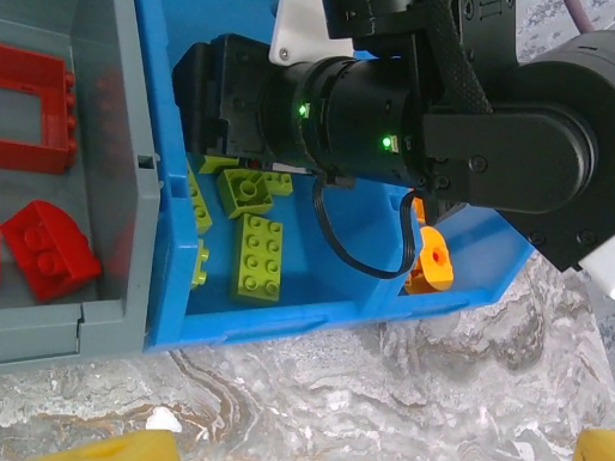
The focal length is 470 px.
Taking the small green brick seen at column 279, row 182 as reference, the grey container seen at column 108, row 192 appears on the left side in the photo.
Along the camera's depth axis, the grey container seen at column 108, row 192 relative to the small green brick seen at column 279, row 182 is closer.
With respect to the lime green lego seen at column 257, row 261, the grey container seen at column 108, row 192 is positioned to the left in the frame.
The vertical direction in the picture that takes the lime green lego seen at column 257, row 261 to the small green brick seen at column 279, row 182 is up.
